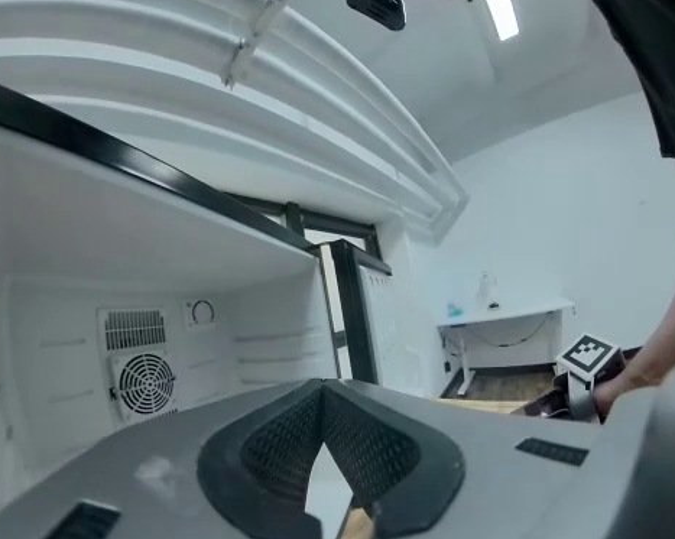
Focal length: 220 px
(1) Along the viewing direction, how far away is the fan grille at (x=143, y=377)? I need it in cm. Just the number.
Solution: 20.7
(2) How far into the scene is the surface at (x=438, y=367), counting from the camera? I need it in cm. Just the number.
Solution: 187.5
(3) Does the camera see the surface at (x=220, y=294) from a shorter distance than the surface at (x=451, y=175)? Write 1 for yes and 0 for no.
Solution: 1
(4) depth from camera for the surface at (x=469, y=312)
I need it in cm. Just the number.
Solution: 228.2
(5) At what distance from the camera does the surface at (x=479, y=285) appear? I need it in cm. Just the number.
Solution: 222.7
